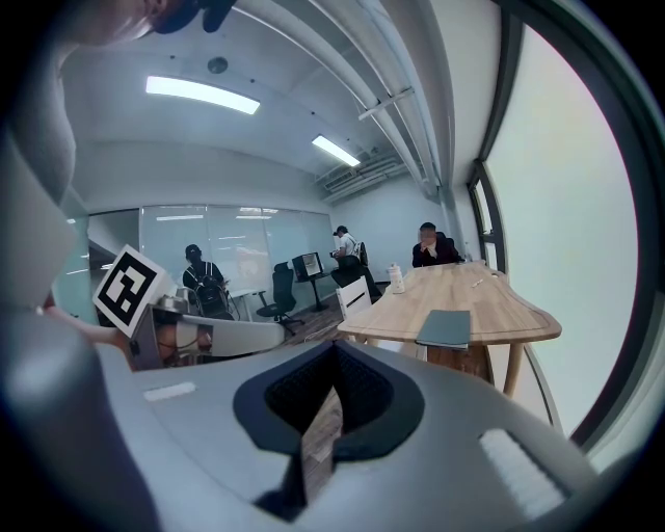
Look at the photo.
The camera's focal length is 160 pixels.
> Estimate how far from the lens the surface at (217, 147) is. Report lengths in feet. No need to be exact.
7 ft.
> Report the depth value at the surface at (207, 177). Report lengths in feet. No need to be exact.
7 ft.
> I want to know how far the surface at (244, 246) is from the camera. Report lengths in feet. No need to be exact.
9 ft.
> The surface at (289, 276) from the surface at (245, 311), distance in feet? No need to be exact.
3 ft.
